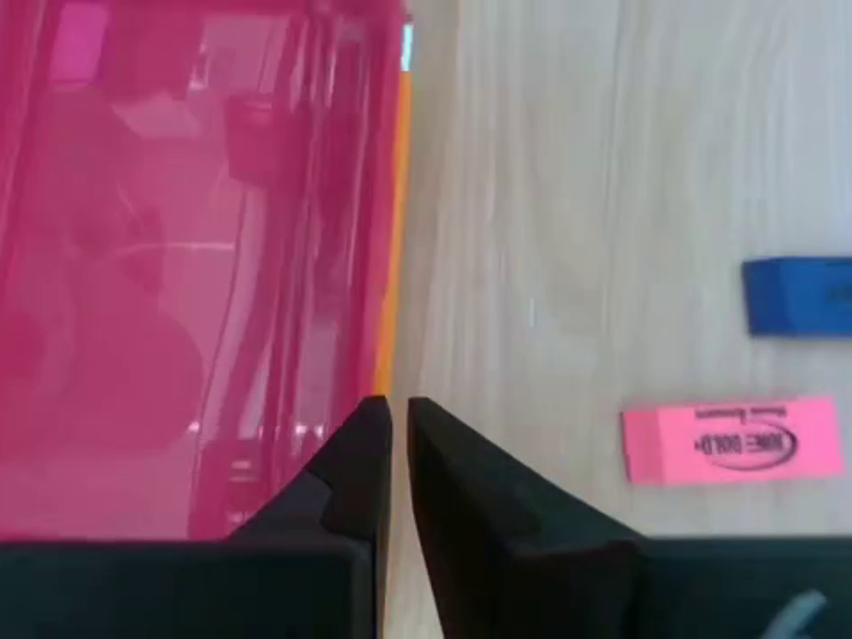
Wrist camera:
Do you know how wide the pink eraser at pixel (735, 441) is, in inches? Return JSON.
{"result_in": 0.8}
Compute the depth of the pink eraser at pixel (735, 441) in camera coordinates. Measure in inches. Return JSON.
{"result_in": 5.8}
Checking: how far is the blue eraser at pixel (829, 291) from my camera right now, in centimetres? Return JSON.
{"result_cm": 14.9}
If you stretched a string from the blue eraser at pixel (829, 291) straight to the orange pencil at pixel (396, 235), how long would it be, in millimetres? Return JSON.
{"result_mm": 114}
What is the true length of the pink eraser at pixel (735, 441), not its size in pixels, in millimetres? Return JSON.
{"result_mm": 55}
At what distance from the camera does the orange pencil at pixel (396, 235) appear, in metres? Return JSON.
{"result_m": 0.159}
